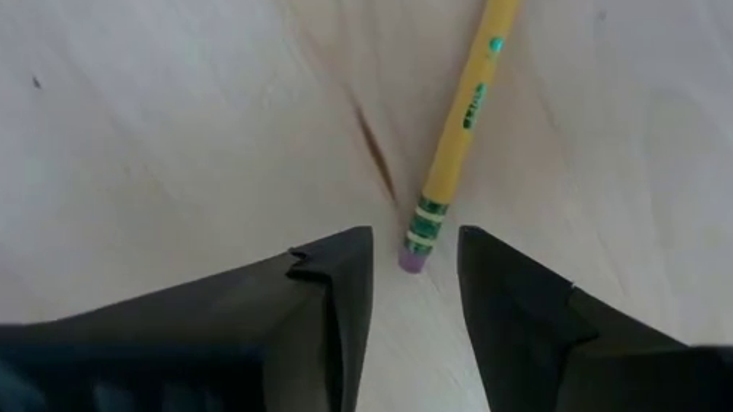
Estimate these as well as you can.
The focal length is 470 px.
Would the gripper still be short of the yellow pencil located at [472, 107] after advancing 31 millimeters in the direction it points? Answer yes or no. no
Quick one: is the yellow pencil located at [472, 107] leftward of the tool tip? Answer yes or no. no
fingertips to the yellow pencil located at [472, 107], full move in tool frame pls 13 millimeters to the right / 31 millimeters up / 14 millimeters forward
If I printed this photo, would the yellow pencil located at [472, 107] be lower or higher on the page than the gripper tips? higher
